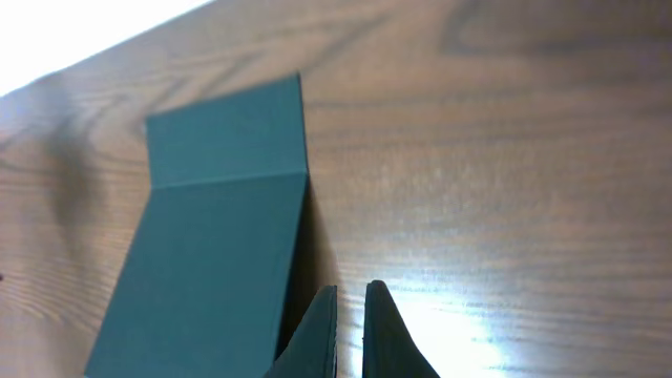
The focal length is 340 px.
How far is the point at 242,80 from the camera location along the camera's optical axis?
29.5 cm

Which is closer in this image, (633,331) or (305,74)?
(633,331)

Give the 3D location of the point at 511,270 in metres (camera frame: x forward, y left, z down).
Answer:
(0.202, -0.107, 0.049)

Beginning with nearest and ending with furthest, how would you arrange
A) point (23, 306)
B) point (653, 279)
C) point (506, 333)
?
point (653, 279) < point (506, 333) < point (23, 306)

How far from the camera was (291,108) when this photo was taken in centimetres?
27.1

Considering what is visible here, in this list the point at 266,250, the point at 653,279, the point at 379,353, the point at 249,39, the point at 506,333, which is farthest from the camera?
the point at 249,39

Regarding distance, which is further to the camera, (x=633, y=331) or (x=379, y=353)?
(x=633, y=331)

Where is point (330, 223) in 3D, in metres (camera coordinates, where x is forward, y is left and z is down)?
(0.261, 0.002, 0.027)

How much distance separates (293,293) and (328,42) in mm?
199

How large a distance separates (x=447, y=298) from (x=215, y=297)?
0.169 meters

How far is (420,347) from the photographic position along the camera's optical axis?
0.232 m

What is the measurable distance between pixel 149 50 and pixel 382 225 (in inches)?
11.99

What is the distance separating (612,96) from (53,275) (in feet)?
2.158

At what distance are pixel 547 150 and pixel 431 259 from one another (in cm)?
9.5

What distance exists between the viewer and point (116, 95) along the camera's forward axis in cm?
38.8

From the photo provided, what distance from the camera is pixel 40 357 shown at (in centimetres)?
51.9

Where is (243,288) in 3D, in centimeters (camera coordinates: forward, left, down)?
(25.0, 6.6, 7.4)

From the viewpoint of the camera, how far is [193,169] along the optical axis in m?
0.330

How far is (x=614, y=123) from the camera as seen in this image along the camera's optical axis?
0.175m

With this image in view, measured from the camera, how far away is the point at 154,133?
0.357 meters

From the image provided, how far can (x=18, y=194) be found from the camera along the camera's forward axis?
20.85 inches

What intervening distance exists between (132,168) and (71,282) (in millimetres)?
218

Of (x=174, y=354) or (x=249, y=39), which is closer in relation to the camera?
(x=174, y=354)
